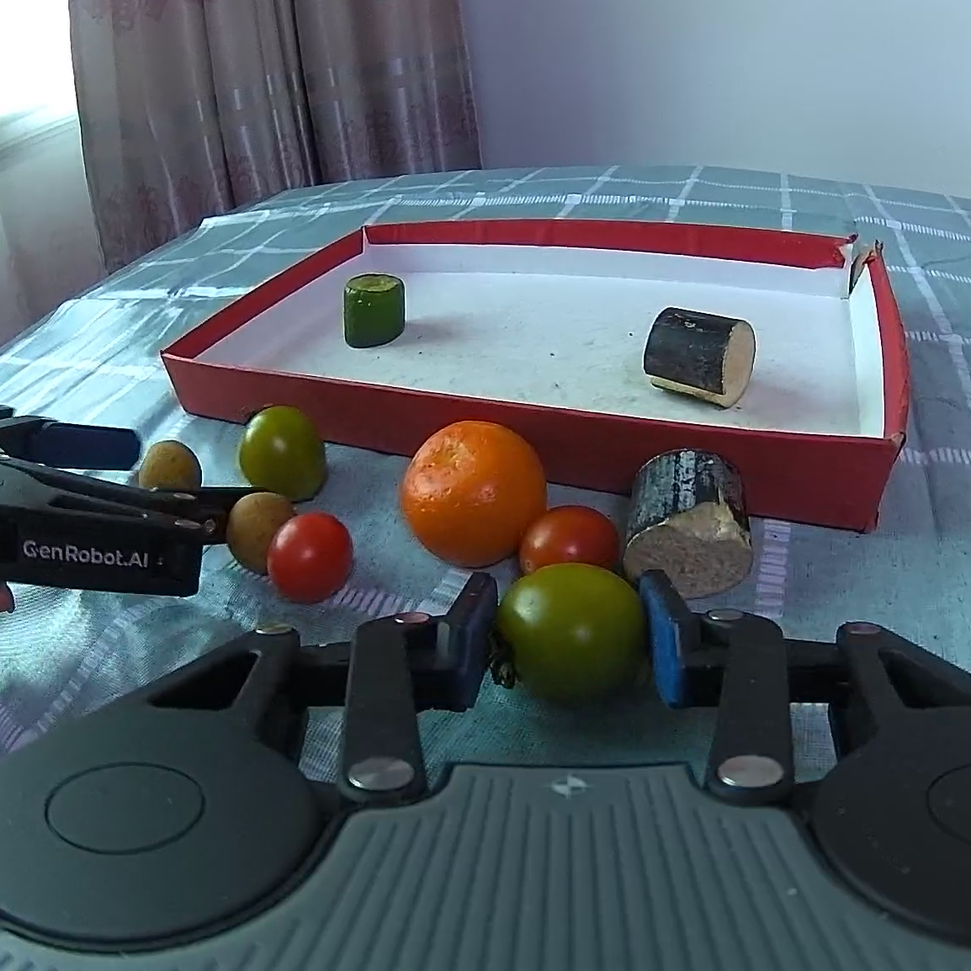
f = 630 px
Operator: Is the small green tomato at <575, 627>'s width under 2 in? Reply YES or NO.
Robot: YES
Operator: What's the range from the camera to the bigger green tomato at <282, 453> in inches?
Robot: 7.9
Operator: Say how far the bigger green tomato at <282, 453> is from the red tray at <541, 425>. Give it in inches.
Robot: 3.6
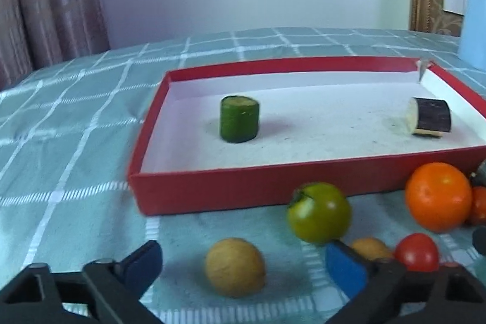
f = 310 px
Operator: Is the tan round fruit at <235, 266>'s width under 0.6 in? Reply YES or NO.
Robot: NO
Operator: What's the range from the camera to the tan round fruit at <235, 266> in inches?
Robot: 5.2
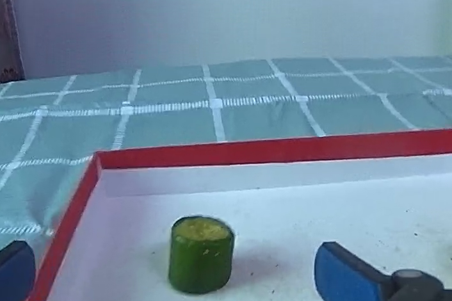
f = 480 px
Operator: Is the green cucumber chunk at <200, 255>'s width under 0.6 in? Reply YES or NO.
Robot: NO
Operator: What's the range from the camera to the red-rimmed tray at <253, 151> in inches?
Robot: 12.6
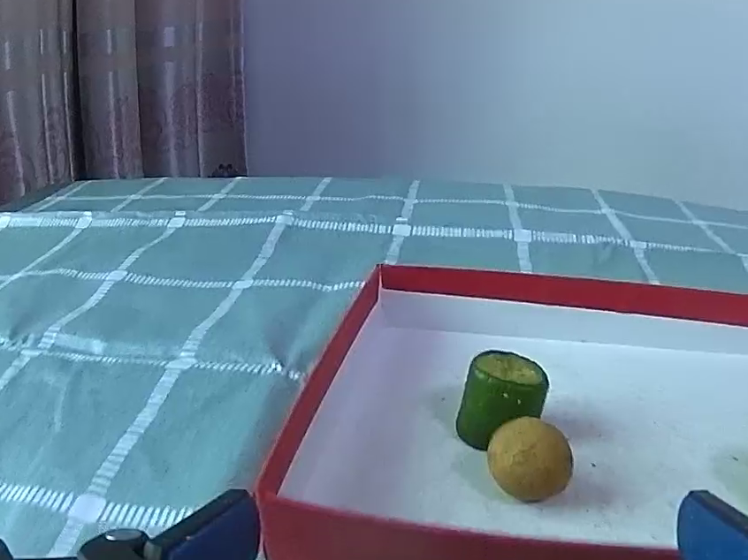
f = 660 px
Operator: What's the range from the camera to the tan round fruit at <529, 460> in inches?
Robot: 8.6
